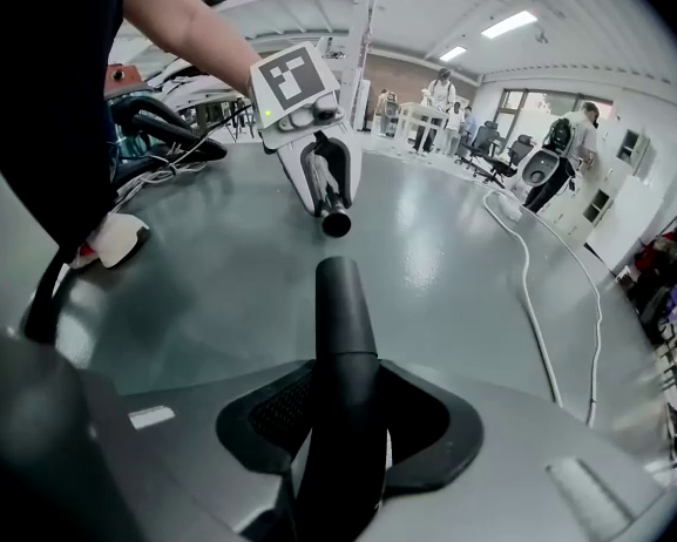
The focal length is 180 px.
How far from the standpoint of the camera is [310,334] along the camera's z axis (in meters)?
0.153

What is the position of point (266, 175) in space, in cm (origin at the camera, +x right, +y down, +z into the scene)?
(-18.4, -24.1, 40.3)

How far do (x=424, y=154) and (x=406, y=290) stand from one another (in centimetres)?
384.2

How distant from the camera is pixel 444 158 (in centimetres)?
310.3

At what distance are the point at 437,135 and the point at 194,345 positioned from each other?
382.8 centimetres

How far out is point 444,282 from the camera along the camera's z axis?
20.7 centimetres

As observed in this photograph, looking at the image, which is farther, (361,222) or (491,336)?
(361,222)

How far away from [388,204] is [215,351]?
35.8 cm

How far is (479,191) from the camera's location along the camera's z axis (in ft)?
1.779

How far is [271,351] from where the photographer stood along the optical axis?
0.140 m

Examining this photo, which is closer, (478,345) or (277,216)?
(478,345)

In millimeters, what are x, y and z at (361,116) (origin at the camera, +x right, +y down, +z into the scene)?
(513, -3729, 3434)

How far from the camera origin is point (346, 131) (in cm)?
19.1

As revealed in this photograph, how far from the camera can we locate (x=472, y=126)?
2.944m

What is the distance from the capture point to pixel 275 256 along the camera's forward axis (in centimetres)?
21.6

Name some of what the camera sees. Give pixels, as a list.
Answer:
- black tube (340, 309)

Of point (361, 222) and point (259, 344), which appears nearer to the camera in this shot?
point (259, 344)

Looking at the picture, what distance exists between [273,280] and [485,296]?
27.2cm
